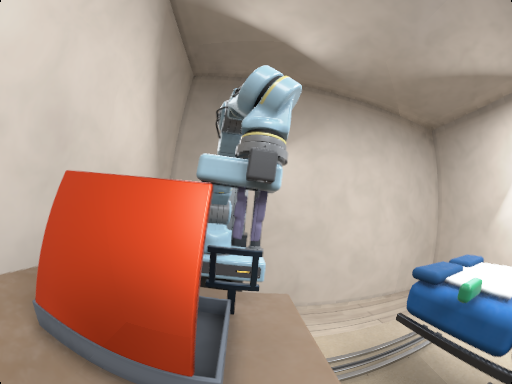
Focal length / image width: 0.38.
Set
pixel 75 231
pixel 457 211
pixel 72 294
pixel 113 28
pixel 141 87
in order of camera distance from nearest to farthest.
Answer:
1. pixel 72 294
2. pixel 75 231
3. pixel 113 28
4. pixel 141 87
5. pixel 457 211

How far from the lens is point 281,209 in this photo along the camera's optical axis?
199.3cm

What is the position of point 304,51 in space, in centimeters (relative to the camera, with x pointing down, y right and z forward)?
(-143.3, 49.5, 155.3)

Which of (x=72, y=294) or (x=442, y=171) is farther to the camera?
(x=442, y=171)

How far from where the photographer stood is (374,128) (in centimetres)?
218.4

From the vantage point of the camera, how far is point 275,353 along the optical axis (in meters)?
0.258

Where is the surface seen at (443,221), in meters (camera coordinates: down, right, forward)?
(0.476, 3.027, 2.021)

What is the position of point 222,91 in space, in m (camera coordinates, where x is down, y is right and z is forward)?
(-1.214, -0.405, 2.082)

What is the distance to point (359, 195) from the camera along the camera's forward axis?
81.57 inches

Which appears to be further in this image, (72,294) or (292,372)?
(292,372)

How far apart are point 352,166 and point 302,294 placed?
5.274 feet

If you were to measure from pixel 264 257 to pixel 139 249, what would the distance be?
1868 mm

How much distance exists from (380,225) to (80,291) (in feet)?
8.670

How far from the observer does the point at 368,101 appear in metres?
2.167

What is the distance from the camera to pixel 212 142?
2013 millimetres

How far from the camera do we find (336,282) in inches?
76.96

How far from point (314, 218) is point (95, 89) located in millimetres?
2158

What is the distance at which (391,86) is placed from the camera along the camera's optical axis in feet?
5.607

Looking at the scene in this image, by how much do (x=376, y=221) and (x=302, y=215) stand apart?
3.340 ft

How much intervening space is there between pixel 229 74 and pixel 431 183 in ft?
11.300

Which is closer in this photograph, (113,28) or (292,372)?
(292,372)

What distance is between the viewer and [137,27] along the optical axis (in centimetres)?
74.8

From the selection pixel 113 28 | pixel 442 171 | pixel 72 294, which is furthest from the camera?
pixel 442 171
